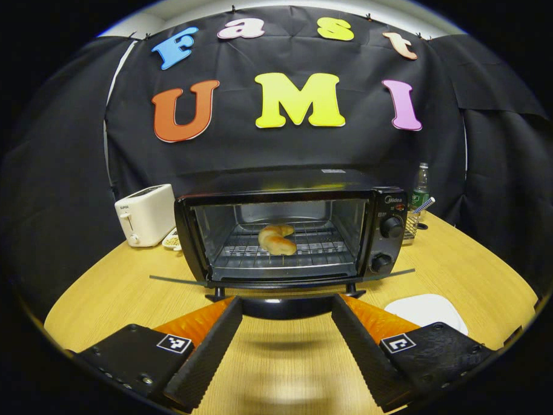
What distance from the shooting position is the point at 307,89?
57.0cm

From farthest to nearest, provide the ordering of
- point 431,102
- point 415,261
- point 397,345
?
point 431,102
point 415,261
point 397,345

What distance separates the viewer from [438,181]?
62.9cm

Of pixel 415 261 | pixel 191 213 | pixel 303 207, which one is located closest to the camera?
pixel 191 213

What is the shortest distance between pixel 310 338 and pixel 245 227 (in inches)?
11.91

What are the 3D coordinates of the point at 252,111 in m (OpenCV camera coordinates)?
(-0.090, -0.384, 0.600)

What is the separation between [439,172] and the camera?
61.7cm

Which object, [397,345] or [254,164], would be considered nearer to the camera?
[397,345]

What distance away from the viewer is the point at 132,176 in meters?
0.650

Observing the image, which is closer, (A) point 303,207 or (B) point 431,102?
(A) point 303,207

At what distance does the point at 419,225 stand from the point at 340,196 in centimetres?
41.2

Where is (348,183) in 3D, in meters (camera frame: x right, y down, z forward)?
(0.098, -0.039, 0.251)

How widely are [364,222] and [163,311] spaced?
0.342 meters

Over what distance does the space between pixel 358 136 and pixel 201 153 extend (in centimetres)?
56.0

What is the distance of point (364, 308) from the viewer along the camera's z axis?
0.105 m

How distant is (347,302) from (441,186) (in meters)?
0.880

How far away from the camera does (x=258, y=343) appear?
0.604 ft

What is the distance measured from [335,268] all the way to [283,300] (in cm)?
16.4

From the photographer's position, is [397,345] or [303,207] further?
[303,207]

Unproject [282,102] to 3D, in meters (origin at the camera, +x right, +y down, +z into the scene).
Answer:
(0.014, -0.417, 0.587)

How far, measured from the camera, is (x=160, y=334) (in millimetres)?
65

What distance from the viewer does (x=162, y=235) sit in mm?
478

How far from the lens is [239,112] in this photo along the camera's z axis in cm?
60.1
